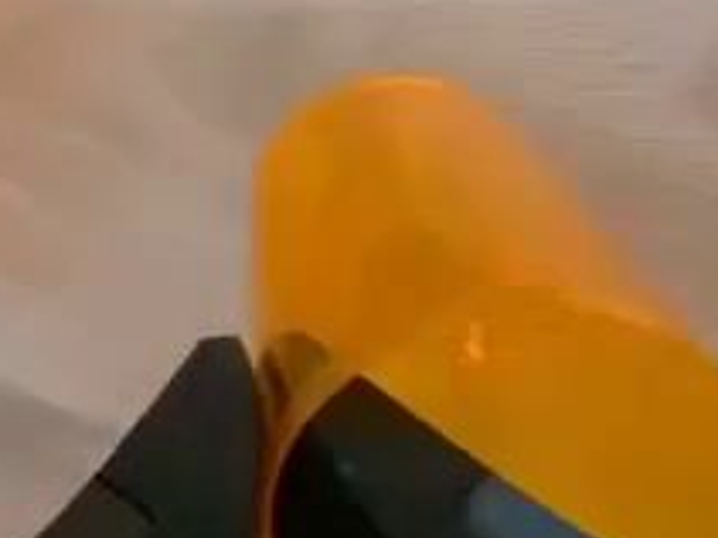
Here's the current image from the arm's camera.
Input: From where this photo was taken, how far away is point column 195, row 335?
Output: 18.9 cm
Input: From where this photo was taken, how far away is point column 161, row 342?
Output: 19.2 cm
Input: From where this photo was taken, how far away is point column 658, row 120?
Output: 16.2 cm
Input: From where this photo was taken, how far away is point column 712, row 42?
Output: 16.1 cm
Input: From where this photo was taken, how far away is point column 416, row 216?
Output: 14.1 cm
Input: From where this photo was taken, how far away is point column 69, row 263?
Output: 20.4 cm
